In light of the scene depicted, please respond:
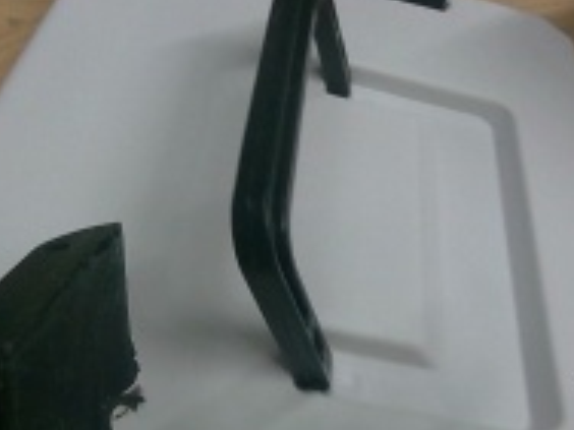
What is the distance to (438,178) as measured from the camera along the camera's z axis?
7.21 inches

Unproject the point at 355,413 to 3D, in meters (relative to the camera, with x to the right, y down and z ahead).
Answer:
(0.014, 0.039, 0.128)

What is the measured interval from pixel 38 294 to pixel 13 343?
0.010 meters

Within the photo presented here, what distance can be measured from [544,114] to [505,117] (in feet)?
0.047

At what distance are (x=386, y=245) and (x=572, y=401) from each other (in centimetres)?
5.4

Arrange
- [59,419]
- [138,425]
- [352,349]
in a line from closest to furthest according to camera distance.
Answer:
[59,419]
[138,425]
[352,349]

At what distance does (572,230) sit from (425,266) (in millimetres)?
47

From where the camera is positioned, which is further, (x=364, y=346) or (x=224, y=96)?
(x=224, y=96)

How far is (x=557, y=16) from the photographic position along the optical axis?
0.307 meters

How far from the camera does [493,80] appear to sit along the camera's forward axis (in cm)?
21.4

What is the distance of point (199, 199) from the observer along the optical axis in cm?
15.6

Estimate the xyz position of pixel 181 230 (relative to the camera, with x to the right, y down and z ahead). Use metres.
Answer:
(-0.024, 0.004, 0.149)

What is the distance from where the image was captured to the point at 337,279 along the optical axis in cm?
15.1

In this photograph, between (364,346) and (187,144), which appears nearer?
(364,346)

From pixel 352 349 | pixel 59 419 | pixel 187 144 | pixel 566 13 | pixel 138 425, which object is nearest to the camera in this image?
pixel 59 419

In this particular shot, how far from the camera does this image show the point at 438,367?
143mm

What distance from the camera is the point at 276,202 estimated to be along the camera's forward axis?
108mm

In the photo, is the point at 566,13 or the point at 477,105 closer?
the point at 477,105

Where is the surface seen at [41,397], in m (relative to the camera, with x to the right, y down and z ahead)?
(-0.026, 0.020, 0.070)

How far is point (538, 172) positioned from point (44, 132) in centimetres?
13.4

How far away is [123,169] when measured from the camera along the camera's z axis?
15.8 cm

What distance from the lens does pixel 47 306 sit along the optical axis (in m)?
0.073

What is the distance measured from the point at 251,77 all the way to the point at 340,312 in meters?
0.078
